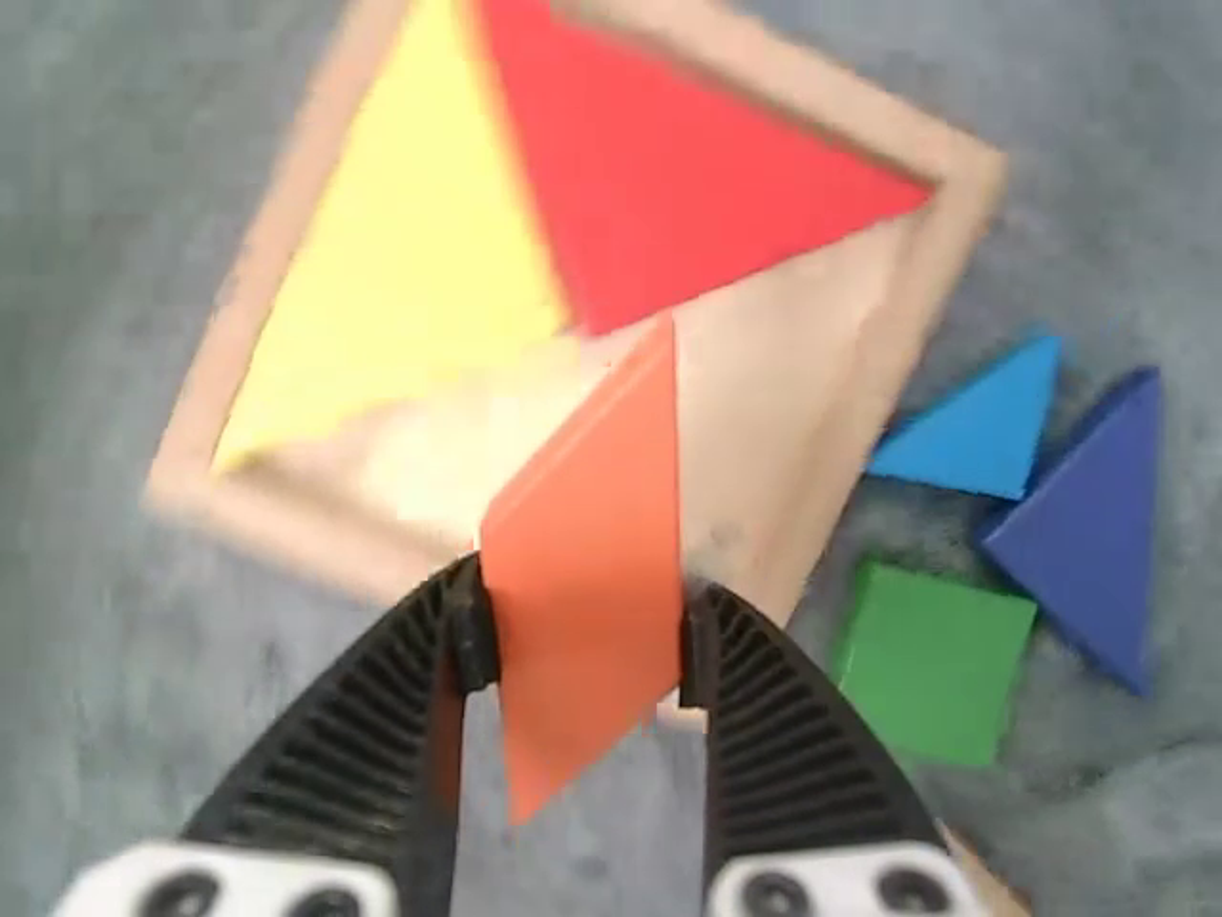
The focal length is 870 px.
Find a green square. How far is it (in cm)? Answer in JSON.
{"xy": [936, 661], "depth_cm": 17.0}
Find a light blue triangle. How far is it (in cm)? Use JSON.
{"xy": [972, 432], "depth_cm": 16.5}
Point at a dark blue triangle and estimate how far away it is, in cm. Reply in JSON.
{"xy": [1089, 524], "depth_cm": 16.8}
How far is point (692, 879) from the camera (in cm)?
18.0
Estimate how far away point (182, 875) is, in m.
0.072
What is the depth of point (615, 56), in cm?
15.6
